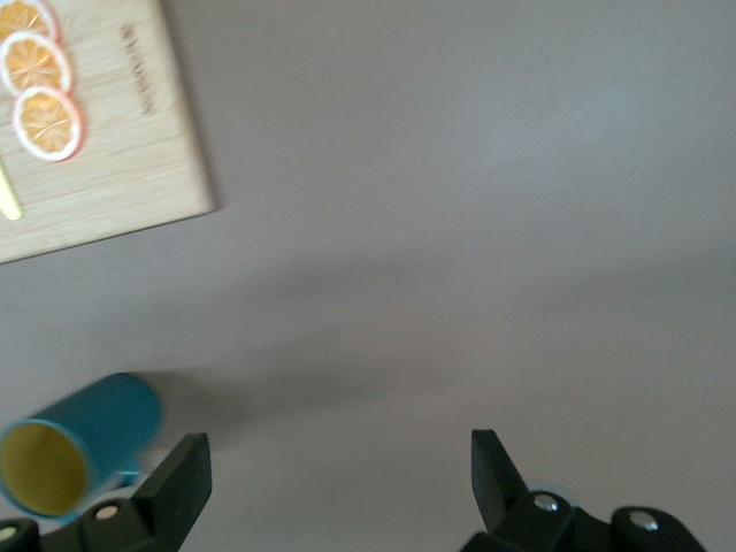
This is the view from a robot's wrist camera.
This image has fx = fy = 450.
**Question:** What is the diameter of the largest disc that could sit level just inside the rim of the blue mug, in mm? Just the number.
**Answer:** 77

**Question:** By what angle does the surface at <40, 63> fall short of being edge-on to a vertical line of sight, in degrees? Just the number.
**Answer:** 82

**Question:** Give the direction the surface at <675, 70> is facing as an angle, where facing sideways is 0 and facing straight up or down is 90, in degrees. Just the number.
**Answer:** 90

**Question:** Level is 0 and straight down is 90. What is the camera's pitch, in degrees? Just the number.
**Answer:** 79

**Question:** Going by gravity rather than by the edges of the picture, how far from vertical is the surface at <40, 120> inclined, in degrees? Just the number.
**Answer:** 84

